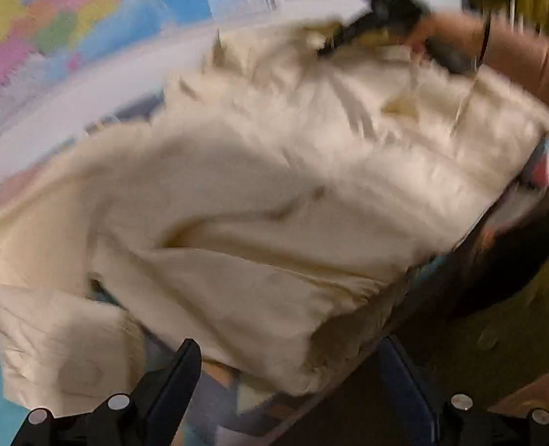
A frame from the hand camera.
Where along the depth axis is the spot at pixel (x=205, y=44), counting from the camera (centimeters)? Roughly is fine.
53 centimeters.
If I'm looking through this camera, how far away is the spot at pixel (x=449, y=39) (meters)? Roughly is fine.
0.27 meters.
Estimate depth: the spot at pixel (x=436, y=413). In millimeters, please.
59 millimeters.
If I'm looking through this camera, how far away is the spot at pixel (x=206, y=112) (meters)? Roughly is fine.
0.40 meters.
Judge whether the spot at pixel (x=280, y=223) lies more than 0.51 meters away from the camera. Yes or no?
No.
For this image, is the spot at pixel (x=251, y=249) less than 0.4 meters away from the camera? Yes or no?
Yes.
